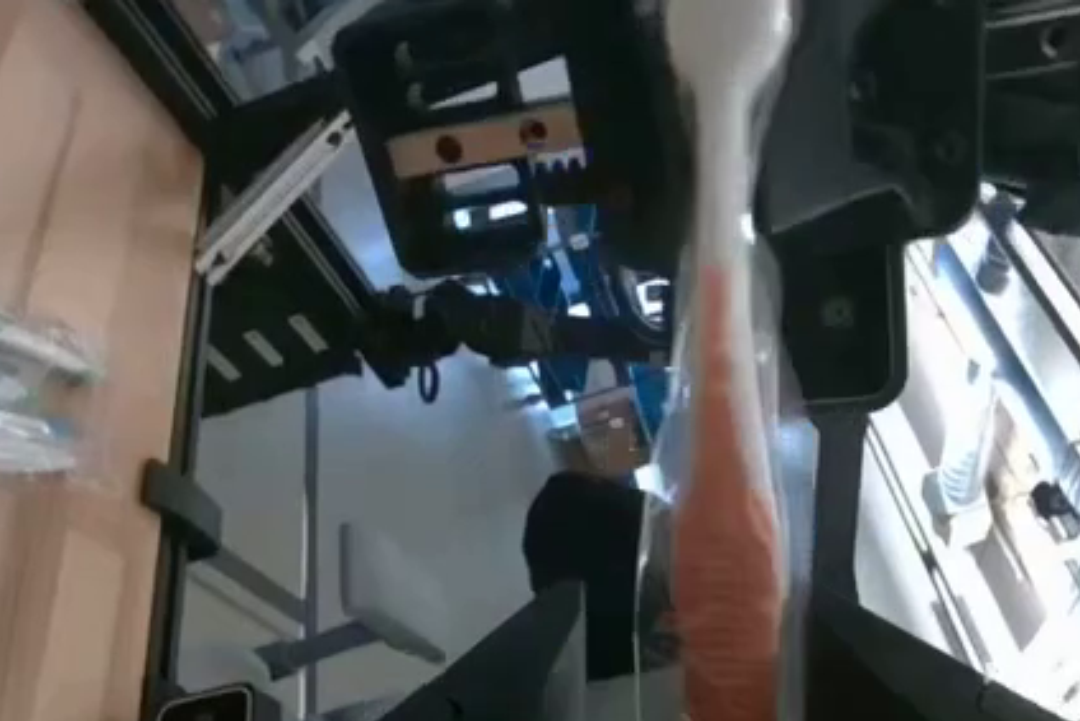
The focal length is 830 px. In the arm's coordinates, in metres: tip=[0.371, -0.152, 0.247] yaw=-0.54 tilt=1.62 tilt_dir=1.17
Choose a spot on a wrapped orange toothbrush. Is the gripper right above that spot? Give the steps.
Wrapped orange toothbrush: at (717, 546)
Going straight down, the gripper lands: left of the picture
Error right in the picture ≈ -0.013 m (as if seen from straight overhead; perspective puts the point's pixel right of the landing spot)
Error up in the picture ≈ -0.017 m
Picture right, in the arm's axes = (cos(yaw), sin(yaw)) = (cos(-0.54), sin(-0.54)) = (0.858, -0.514)
Picture up, in the arm's axes = (-sin(yaw), cos(yaw)) = (0.514, 0.858)
Move = error right × picture right + error up × picture up = -0.013 × (0.858, -0.514) + (-0.017) × (0.514, 0.858) = (-0.020, -0.008) m
Target = tip + move = (0.371, -0.152) + (-0.020, -0.008) = (0.351, -0.160) m
Distance to move = √((-0.020)² + (-0.008)²) = 0.022 m
Lined up (within 0.02 m)? 0.022 ≥ 0.02, so no
